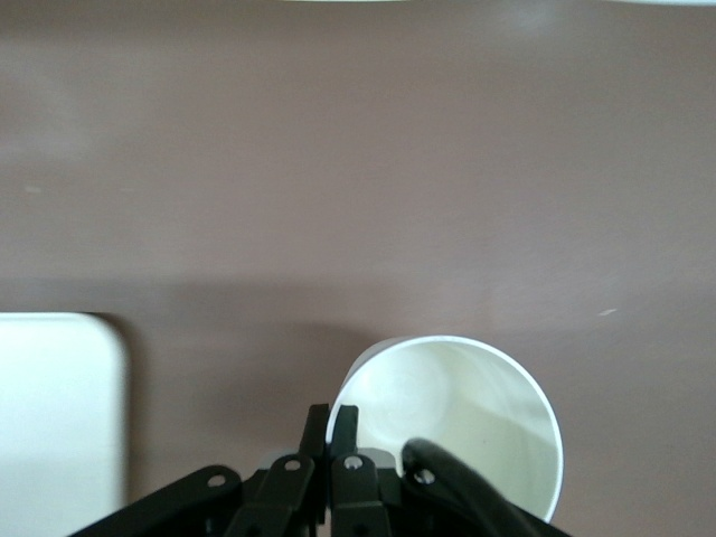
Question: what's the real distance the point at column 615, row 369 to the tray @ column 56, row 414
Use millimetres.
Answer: 350 millimetres.

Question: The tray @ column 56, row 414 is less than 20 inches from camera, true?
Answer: Yes.

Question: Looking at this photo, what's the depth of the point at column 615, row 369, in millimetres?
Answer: 265 millimetres.

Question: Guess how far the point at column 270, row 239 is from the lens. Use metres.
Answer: 0.279 metres.

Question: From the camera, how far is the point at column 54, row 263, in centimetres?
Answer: 28.3 centimetres.

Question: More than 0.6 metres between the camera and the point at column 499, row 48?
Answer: No.

